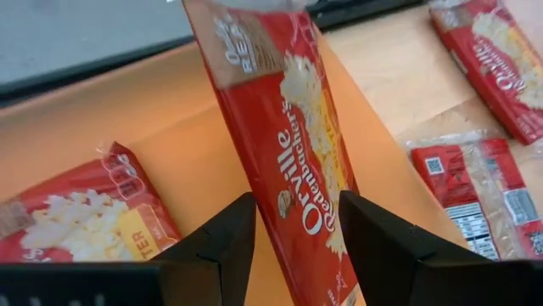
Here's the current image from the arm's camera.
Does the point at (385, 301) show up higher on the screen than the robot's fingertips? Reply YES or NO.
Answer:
NO
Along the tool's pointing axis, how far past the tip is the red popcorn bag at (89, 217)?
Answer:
1.4 in
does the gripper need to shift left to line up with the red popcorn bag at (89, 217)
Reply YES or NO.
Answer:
YES
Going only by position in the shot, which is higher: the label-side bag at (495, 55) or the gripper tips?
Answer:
the label-side bag at (495, 55)
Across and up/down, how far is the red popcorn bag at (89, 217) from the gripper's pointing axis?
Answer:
left 4.5 in, down 1.1 in
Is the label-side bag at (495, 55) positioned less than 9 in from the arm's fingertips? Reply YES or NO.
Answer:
NO
